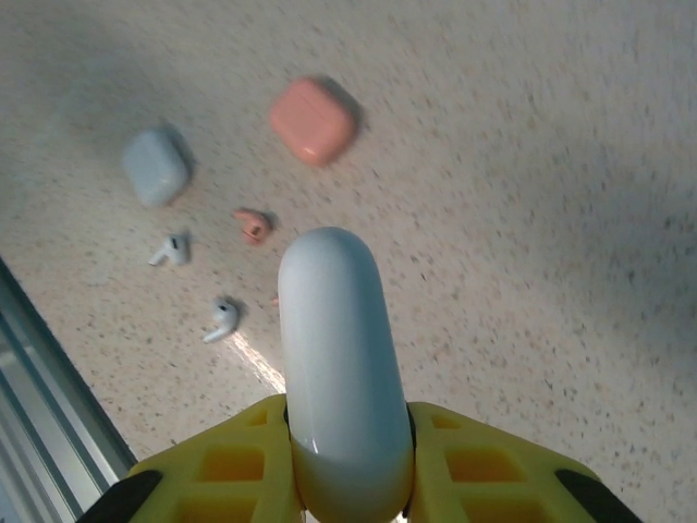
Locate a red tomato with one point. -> not found
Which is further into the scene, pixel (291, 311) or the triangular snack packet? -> no triangular snack packet in this image
Need depth of pixel (581, 359) from the camera. Don't use digits. -> twenty-one centimetres
Depth reading at pixel (469, 260)? Don't use digits. -> twenty-four centimetres
Between the white case at (338, 349) and pixel (297, 94), how much farther out is the latter? Don't use digits. -> twenty centimetres
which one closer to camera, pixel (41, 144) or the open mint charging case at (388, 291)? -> no open mint charging case in this image
